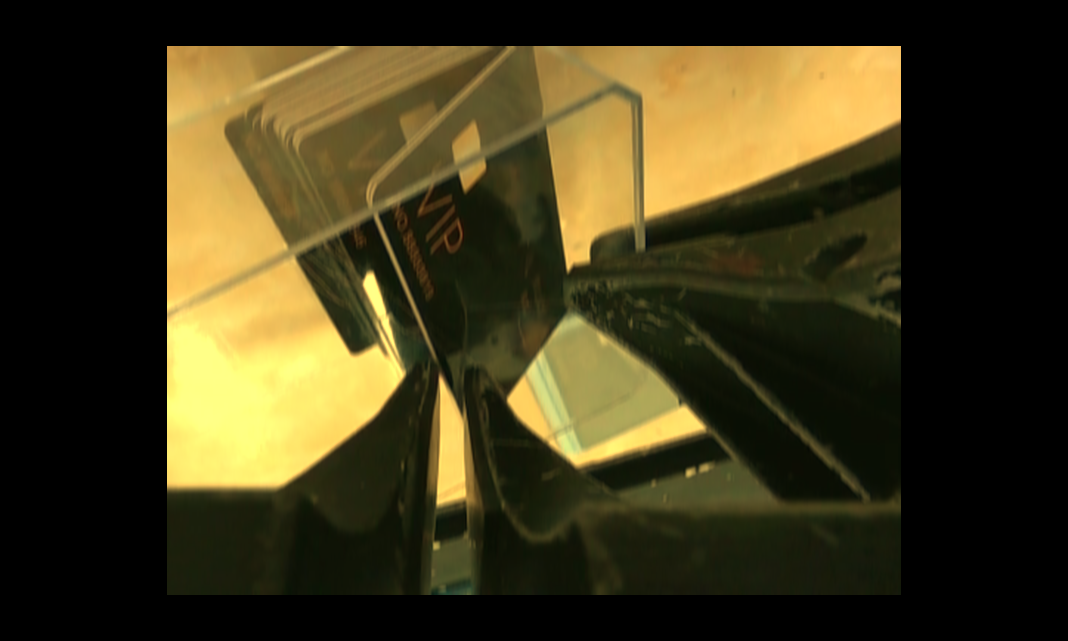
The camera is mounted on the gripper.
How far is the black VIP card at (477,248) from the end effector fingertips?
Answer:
34mm
